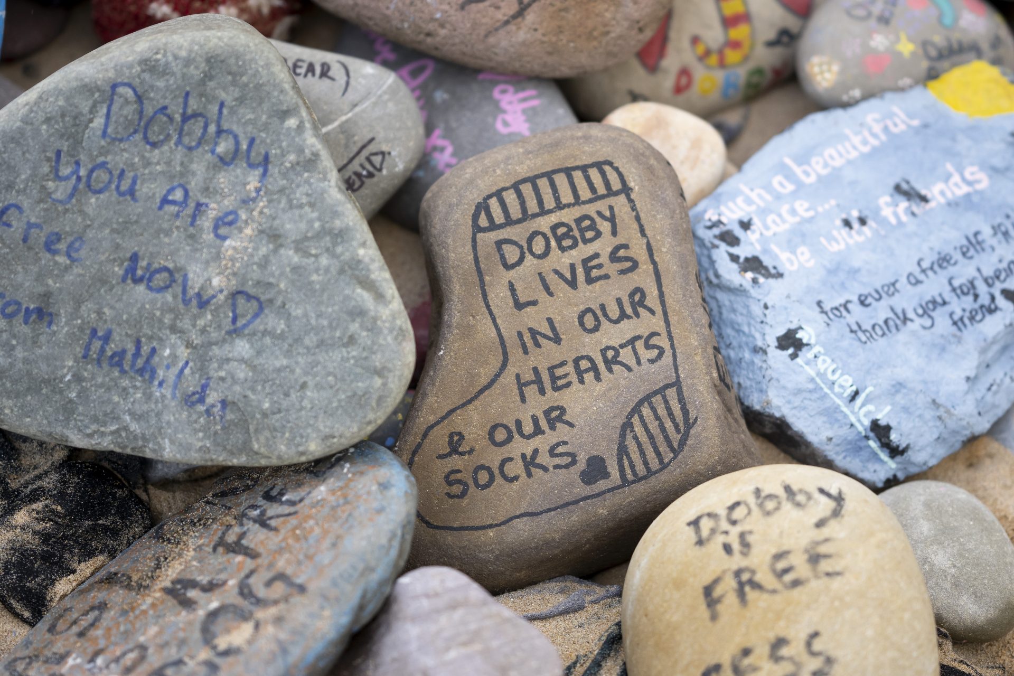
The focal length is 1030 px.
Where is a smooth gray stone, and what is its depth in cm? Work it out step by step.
Location: (458, 112)
Edges: (337, 49), (576, 122)
Span in pixels = √((576 − 337)² + (122 − 49)²) = 250 px
Real span ≈ 8.4 cm
Depth = focal length × real span / span in pixels = 1030 × 8.4 / 250 = 34.6 cm
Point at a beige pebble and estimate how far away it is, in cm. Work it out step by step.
Location: (677, 144)
Edges: (628, 103), (721, 179)
Span in pixels = √((721 − 628)² + (179 − 103)²) = 120 px
Real span ≈ 4.1 cm
Depth = focal length × real span / span in pixels = 1030 × 4.1 / 120 = 35.2 cm
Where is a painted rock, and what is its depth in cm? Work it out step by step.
Location: (563, 359)
Edges: (543, 578), (583, 128)
Span in pixels = √((583 − 543)² + (578 − 128)²) = 452 px
Real span ≈ 12.6 cm
Depth = focal length × real span / span in pixels = 1030 × 12.6 / 452 = 28.7 cm
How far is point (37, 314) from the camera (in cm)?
25.5
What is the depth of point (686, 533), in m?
0.26
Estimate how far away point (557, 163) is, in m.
0.30
